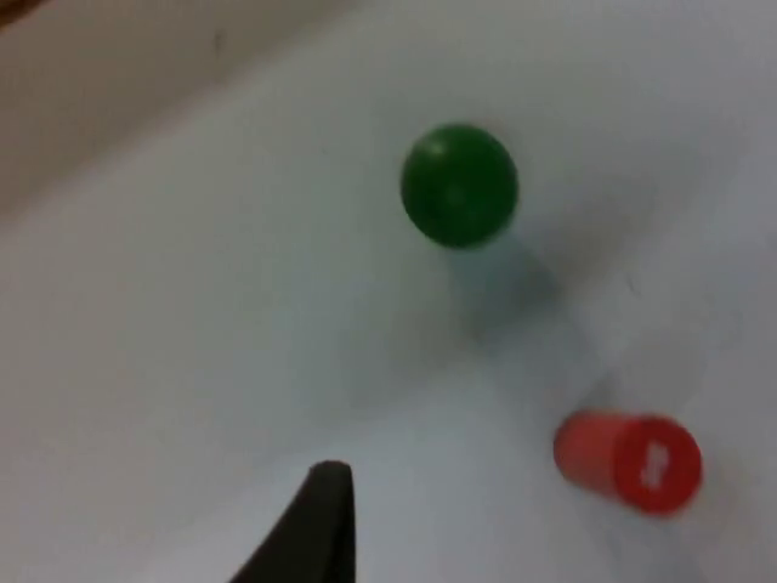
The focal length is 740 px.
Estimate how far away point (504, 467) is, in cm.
28.6
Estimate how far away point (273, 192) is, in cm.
29.7
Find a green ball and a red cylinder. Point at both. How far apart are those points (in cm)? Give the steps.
Green ball: at (459, 175), depth ≈ 24.6 cm
Red cylinder: at (640, 460), depth ≈ 22.7 cm
Offset across the image ≈ 10.5 cm
Depth offset = 24.6 − 22.7 = 1.9 cm
Straight-line distance = √(offset across the image² + depth offset²) = √(10.5² + 1.9²) = 10.7 cm
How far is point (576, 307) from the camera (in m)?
0.297
